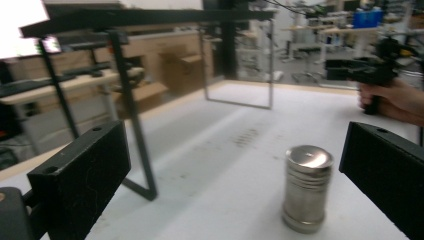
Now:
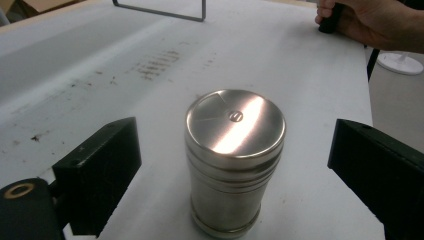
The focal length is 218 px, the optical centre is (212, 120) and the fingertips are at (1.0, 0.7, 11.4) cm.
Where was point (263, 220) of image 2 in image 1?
[329, 226]
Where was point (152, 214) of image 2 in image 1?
[258, 217]
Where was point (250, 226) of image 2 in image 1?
[320, 225]
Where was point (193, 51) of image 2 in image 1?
[267, 129]
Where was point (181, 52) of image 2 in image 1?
[258, 130]
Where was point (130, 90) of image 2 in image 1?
[230, 153]
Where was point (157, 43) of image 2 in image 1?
[241, 124]
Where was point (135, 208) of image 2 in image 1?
[248, 214]
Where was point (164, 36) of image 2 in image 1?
[244, 119]
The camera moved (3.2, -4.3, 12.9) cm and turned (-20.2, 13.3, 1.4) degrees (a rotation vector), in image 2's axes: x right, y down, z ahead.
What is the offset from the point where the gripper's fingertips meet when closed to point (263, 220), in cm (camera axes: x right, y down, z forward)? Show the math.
Match in image 1: (329, 226)
Lens distortion: small
Corrected for the turn = (329, 226) rotated by (20.2, -13.3, -1.4) degrees = (264, 135)
Shift in y = 135 - 220 = -85 px
Pixels from centre = 135 - 120 = 15 px
Depth = (focal length · move down - pixels from centre · move ahead) / shift = (218 · (-4.3) - 15 · 12.9) / (-85) = (-937.4 - 193.5) / (-85) = -1130.9 / (-85) = 13.3 cm
Right of the camera = (x - centre x) · depth / focal length = (263 - 212) · 13.3 / 218 = 3.1 cm
Down from the camera = (y - centre y) · depth / focal length = (220 - 120) · 13.3 / 218 = 6.1 cm
From the fingertips = (right, down, depth) - fingertips = (3.1, 6.1, 13.3) - (1.0, 0.7, 11.4) = (2.1, 5.4, 1.9) cm
Between the fingers? no
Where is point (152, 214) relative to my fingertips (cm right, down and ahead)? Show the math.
Match in image 1: (258, 217)
Lens distortion: small
Corrected for the turn = (258, 217) rotated by (20.2, -13.3, -1.4) degrees = (206, 133)
Shift in y = 133 - 214 = -81 px
Pixels from centre = 133 - 120 = 13 px
Depth = (focal length · move down - pixels from centre · move ahead) / shift = (218 · (-4.3) - 13 · 12.9) / (-81) = (-937.4 - 167.7) / (-81) = -1105.1 / (-81) = 13.6 cm
Right of the camera = (x - centre x) · depth / focal length = (152 - 212) · 13.6 / 218 = -3.7 cm
Down from the camera = (y - centre y) · depth / focal length = (214 - 120) · 13.6 / 218 = 5.9 cm
From the fingertips = (right, down, depth) - fingertips = (-3.7, 5.9, 13.6) - (1.0, 0.7, 11.4) = (-4.7, 5.2, 2.2) cm
Between the fingers? no
